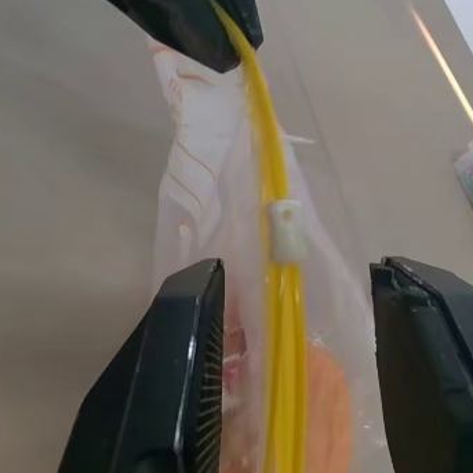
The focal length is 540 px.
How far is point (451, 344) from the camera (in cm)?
6.8
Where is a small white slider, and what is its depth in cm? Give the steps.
Location: (286, 226)
Endpoints: (285, 200), (290, 263)
Size in pixels = √((290 − 285)² + (263 − 200)²) = 63 px
Physical size ≈ 1.1 cm
Depth = focal length × physical size ÷ size in pixels = 540 × 1.1 ÷ 63 = 9.4 cm
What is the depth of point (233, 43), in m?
0.106
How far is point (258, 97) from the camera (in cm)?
10.1
